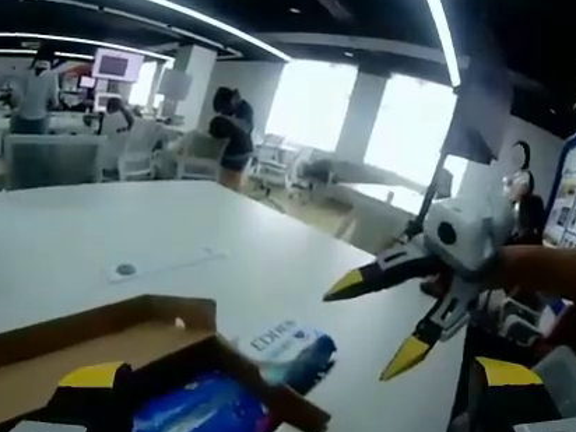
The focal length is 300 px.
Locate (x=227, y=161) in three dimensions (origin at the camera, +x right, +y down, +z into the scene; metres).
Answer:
(-0.612, -0.554, 2.923)

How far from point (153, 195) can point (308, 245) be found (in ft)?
1.825

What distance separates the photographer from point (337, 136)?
4.953 meters

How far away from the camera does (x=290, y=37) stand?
4477 mm

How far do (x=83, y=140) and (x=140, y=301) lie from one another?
845 mm

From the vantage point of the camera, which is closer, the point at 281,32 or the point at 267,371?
the point at 267,371

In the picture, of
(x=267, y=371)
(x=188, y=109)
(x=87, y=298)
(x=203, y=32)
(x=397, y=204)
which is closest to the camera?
(x=267, y=371)

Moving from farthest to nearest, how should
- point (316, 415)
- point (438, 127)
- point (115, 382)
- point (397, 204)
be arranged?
1. point (438, 127)
2. point (397, 204)
3. point (316, 415)
4. point (115, 382)

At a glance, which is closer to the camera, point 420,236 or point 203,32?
point 420,236

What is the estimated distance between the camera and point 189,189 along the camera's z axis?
1.122m

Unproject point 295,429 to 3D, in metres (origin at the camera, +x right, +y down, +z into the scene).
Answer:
(0.006, 0.198, 0.224)

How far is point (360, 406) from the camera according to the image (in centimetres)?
33.7

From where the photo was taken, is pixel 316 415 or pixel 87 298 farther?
pixel 87 298

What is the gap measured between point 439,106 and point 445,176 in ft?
12.709

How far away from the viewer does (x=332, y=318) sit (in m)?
0.539

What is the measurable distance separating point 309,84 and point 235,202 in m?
4.735

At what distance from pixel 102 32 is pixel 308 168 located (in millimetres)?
5231

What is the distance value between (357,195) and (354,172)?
2.474 meters

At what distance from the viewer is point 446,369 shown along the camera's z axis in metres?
0.441

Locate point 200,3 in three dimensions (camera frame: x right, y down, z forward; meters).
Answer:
(-1.387, -3.388, 3.658)

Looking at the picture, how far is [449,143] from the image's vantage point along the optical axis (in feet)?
3.463

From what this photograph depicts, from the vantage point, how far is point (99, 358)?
278 millimetres

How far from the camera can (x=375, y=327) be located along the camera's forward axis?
1.763 feet
